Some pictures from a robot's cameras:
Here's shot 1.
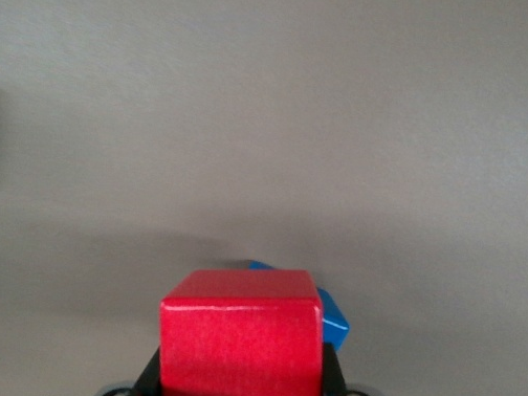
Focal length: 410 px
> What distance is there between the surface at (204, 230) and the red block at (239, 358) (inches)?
approx. 4.4 in
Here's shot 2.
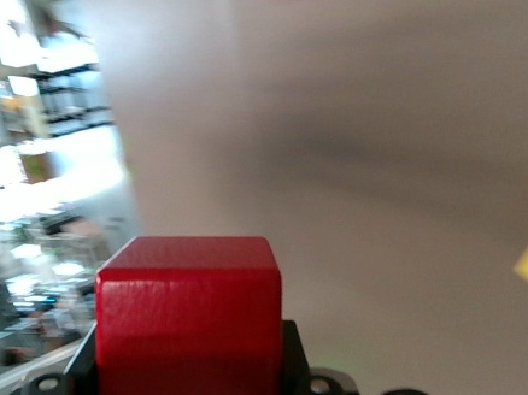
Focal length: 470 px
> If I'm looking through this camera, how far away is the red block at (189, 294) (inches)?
approx. 4.9 in
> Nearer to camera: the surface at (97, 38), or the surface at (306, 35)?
the surface at (306, 35)
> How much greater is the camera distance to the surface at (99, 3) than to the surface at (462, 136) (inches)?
approx. 25.6 in
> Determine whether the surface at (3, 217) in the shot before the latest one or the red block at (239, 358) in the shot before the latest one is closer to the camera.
the red block at (239, 358) in the shot before the latest one
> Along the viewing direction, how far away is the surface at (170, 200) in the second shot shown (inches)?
approx. 41.1 in
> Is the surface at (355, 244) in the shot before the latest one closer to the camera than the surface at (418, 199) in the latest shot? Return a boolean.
true
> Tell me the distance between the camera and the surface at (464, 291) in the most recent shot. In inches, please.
approx. 17.0 in
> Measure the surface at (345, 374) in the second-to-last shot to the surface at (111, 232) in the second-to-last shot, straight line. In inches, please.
approx. 6.4 in
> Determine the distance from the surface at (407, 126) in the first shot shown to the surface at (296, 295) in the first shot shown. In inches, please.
approx. 5.6 in
